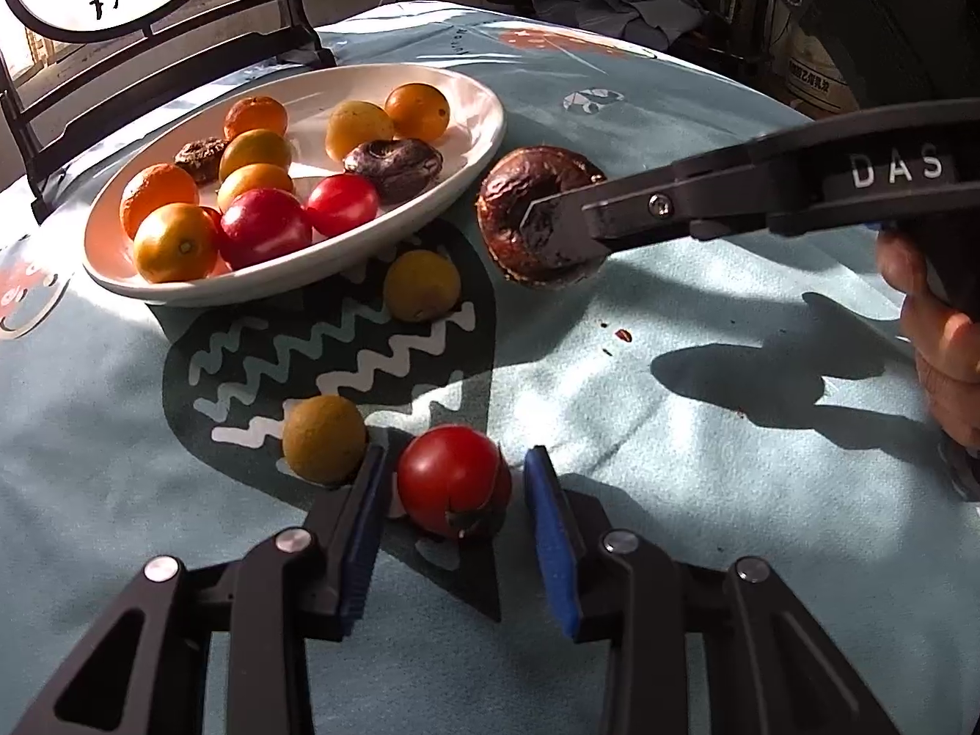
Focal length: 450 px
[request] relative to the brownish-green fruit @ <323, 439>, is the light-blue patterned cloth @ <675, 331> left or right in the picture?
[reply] right
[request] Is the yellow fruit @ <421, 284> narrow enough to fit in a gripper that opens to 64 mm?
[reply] yes
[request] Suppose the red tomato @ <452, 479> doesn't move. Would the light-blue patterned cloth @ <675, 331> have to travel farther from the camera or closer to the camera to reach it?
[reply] closer
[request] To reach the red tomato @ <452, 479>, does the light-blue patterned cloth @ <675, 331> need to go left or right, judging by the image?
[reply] left
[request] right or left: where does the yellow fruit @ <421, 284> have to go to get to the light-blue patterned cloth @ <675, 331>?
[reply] right
